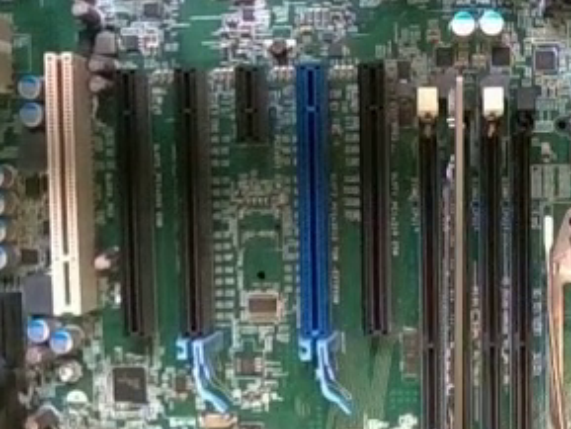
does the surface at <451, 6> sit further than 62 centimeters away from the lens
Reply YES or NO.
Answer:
NO.
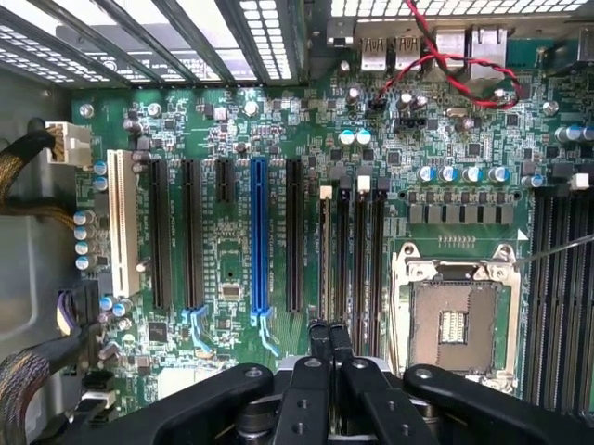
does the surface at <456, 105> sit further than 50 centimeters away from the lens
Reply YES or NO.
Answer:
NO.
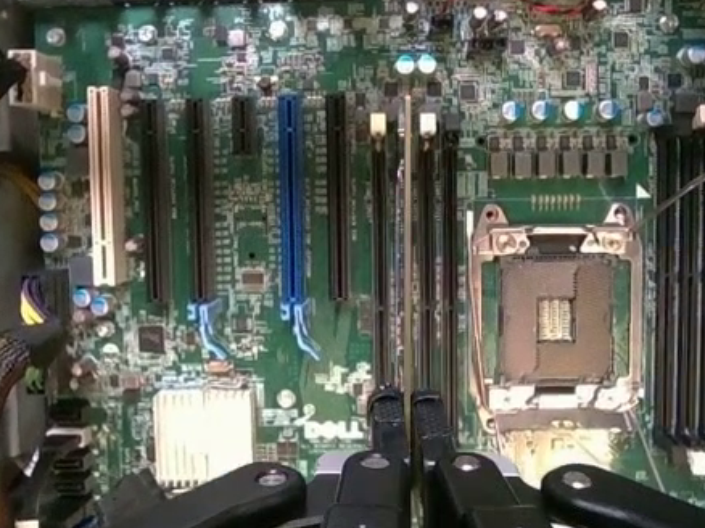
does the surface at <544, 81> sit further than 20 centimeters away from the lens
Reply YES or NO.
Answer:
YES.
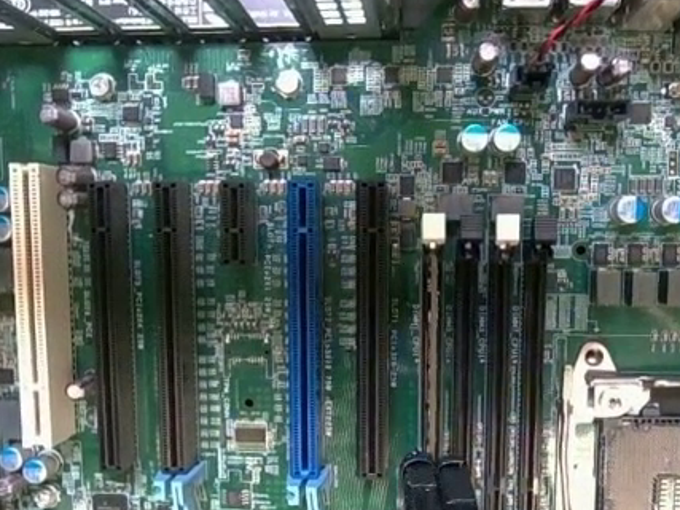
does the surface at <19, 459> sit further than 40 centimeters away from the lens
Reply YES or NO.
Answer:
NO.
